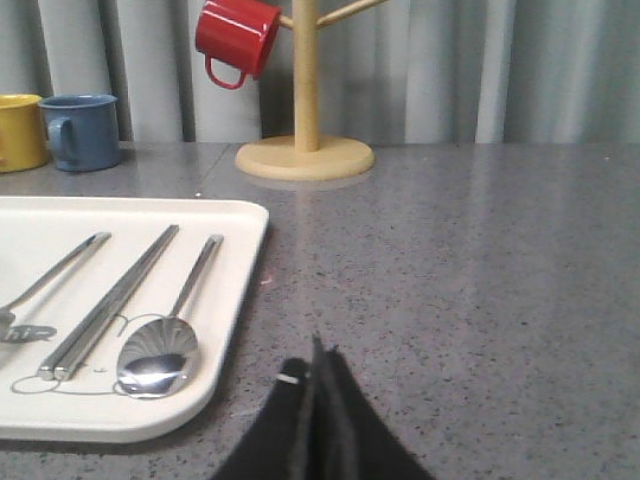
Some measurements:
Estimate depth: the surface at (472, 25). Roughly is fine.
0.66 meters or so.
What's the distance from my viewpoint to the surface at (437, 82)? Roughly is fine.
I'd estimate 0.68 meters.
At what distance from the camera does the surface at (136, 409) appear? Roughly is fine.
0.25 meters.
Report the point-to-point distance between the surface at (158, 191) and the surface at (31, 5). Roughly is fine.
My estimate is 0.33 meters.
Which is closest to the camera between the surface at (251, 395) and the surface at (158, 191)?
the surface at (251, 395)
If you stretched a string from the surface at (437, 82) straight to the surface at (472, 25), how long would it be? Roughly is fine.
The distance is about 0.07 meters.
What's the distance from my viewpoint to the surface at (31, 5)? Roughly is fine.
I'd say 0.68 meters.
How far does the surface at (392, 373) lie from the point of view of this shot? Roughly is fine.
I'd estimate 0.28 meters.
